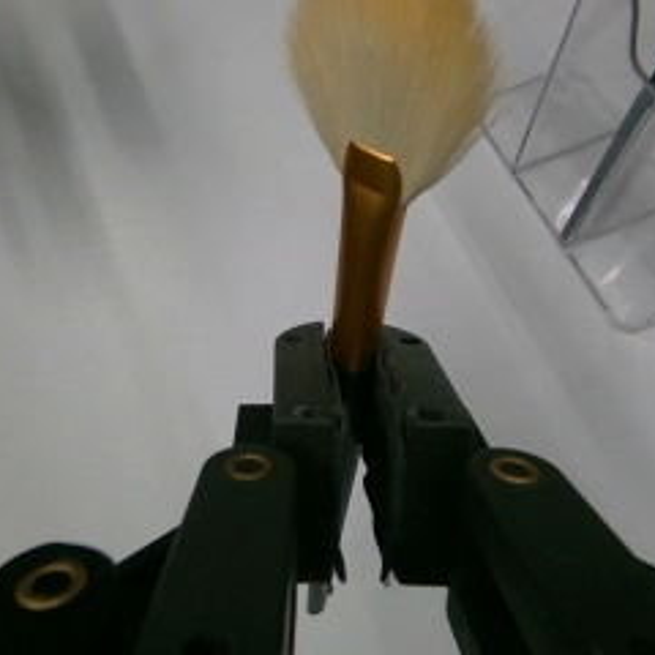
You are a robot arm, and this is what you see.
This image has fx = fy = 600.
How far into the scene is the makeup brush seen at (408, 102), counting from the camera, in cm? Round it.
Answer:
8 centimetres.
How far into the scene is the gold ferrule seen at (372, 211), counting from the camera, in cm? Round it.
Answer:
8 centimetres.
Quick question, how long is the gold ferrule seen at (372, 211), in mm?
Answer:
34 millimetres.
